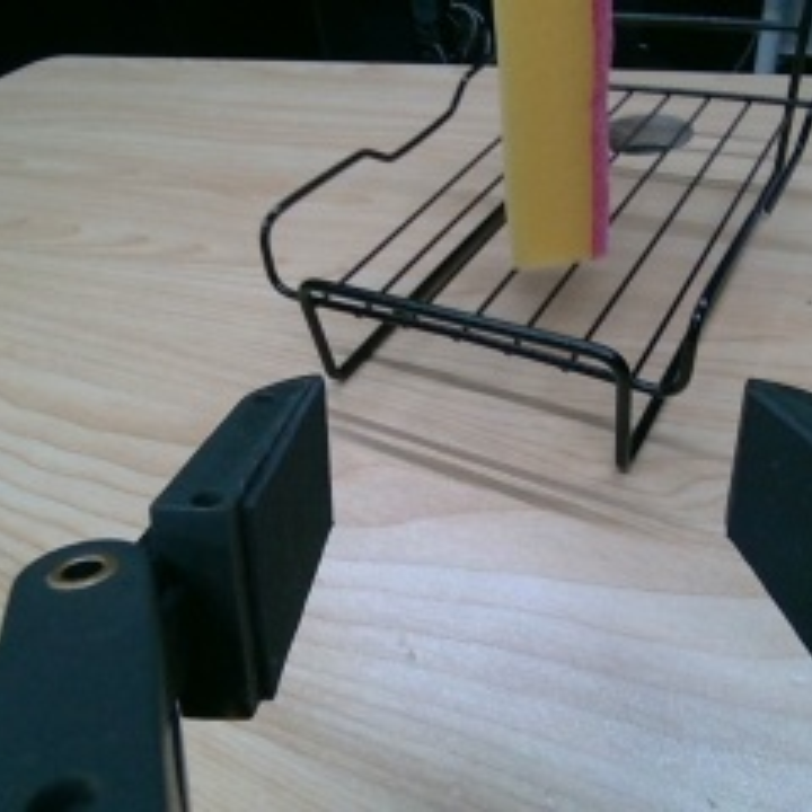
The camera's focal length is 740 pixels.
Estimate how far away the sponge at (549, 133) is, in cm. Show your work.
Actual size ≈ 2.9 cm
Opposite edges: (505, 133), (607, 133)
Size in the image = 607 − 505 = 102 px
Distance = focal length × actual size / size in the image = 740 × 2.9 / 102 = 21.0 cm
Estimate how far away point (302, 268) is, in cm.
32.3
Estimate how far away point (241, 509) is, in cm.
7.1
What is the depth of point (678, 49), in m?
1.694
